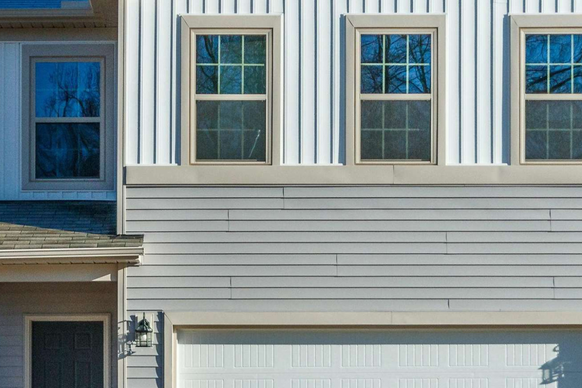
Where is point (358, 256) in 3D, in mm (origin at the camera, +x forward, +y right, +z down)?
(10407, 712, 671)

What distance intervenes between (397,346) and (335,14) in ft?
12.0

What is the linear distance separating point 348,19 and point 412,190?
6.43 feet

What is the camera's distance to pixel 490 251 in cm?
1055

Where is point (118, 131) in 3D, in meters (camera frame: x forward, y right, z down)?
(10.03, -1.84, -0.67)

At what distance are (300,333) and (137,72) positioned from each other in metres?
3.32

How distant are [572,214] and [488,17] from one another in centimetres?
230

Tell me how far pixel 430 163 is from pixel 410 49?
4.12 feet

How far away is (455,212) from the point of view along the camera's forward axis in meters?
10.5

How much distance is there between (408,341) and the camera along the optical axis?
10579 mm

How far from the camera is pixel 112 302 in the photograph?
36.2 feet

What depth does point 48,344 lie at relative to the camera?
10982mm

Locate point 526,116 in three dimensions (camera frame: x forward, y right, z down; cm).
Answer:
(1060, 251, -84)

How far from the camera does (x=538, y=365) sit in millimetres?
10707

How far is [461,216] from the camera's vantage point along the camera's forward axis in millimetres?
10497

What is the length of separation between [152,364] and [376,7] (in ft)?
14.8

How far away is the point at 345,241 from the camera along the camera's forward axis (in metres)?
10.4

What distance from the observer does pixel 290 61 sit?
10.3 metres
